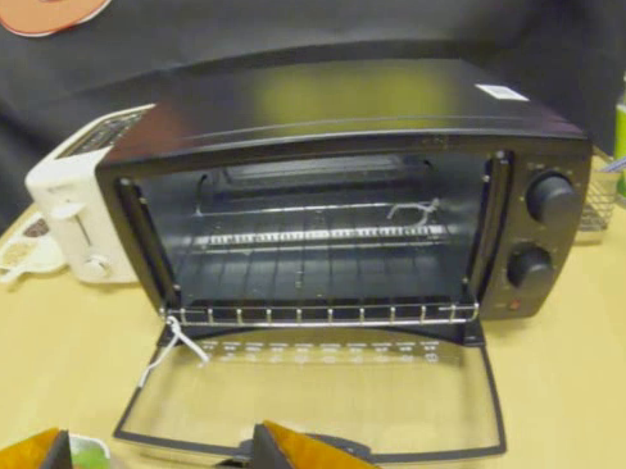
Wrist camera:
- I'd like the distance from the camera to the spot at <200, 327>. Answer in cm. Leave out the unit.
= 35.4
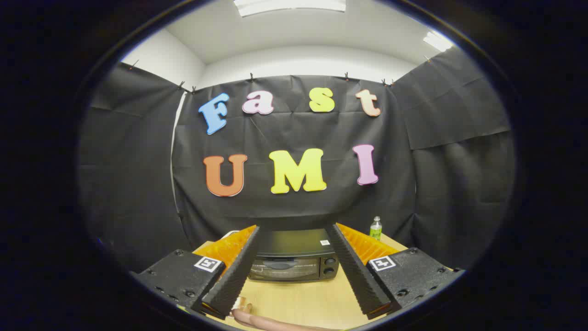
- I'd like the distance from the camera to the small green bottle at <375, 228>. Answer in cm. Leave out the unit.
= 58.9
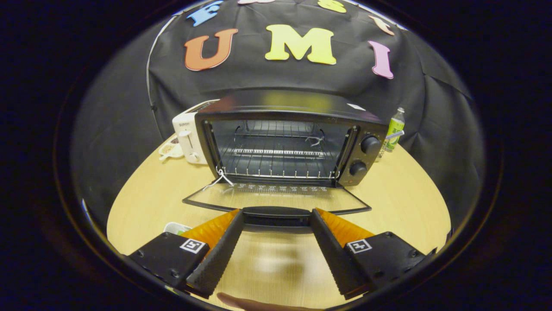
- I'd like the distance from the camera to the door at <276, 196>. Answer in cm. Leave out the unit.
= 29.7
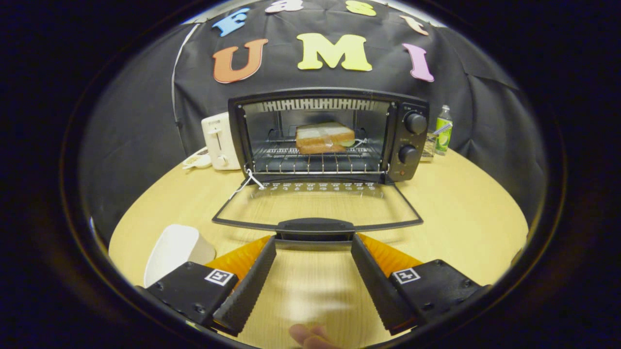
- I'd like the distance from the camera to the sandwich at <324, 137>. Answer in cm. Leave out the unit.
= 27.0
